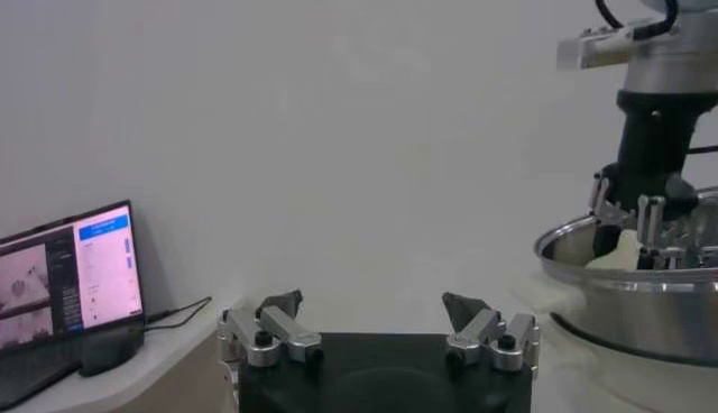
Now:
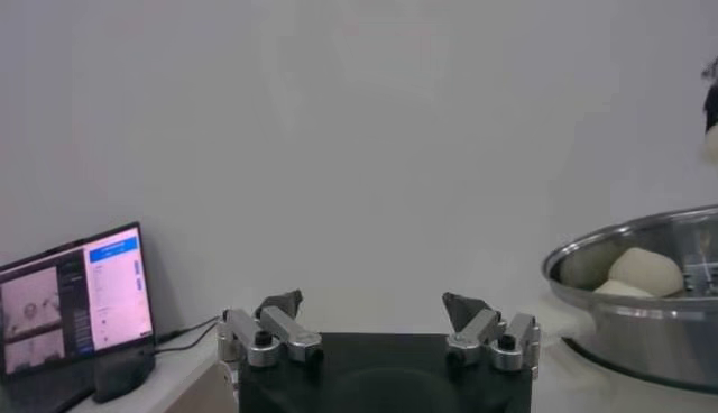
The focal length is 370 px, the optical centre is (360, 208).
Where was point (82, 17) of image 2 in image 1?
out of view
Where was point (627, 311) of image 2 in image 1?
[618, 285]
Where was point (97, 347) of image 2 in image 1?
[86, 325]
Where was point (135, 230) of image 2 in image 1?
[125, 208]
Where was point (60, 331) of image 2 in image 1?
[48, 309]
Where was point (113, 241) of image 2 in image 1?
[104, 219]
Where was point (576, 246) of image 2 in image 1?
[569, 228]
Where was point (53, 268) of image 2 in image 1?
[41, 246]
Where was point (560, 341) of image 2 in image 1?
[549, 318]
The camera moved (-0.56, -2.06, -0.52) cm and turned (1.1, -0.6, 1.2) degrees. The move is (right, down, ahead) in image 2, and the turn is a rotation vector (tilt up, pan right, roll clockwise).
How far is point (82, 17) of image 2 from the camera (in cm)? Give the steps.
In image 1: out of view, so can't triangulate
Depth by eye ≈ 77.7 cm
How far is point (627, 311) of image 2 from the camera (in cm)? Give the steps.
In image 1: (618, 285)
Lens distortion: small
With the camera's turn undone = (618, 285) rotated by (-1.1, 0.6, -1.2) degrees = (627, 288)
Parallax in y = 288 − 311 = -23 px
Pixels from centre = 288 − 208 = 80 px
Depth = (focal length × move down − pixels from centre × move ahead) ÷ parallax = (370 × (-2.06) − 80 × (-0.52)) ÷ (-23) = (-762.2 − (-41.6)) ÷ (-23) = -720.6 ÷ (-23) = 31.3 cm
